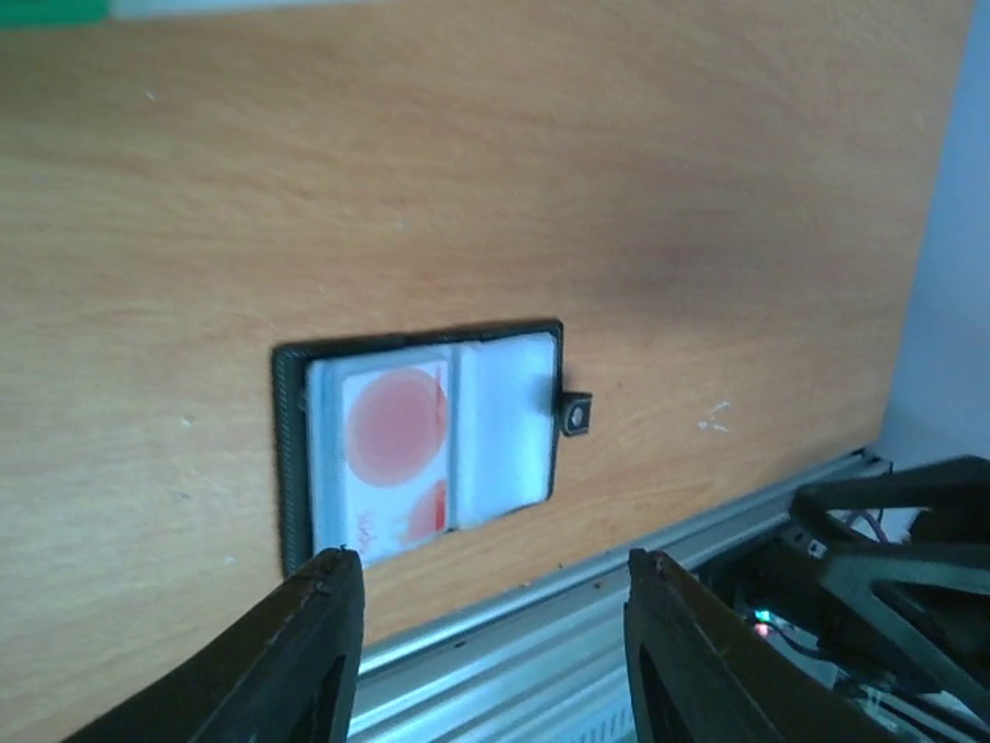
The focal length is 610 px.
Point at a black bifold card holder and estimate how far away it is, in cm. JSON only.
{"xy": [413, 437], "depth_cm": 26.9}
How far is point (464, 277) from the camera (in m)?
0.284
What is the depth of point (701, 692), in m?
0.065
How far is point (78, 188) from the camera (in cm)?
18.5
